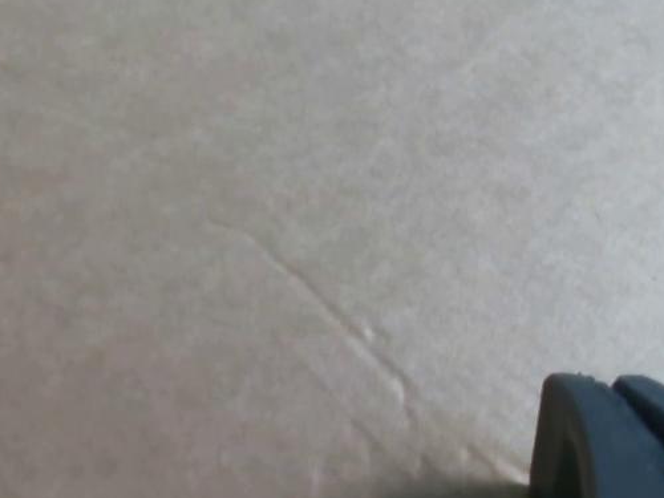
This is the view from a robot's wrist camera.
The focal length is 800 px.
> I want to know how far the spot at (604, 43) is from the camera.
8.0 inches
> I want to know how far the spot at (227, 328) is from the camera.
5.0 inches
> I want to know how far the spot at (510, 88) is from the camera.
7.2 inches
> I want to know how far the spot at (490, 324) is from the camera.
5.6 inches
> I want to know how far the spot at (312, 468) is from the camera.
4.6 inches
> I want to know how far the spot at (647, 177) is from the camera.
6.9 inches
